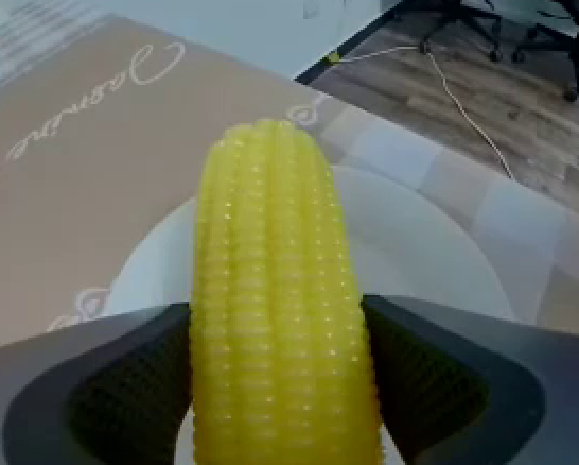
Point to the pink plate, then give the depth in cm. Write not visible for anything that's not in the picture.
not visible

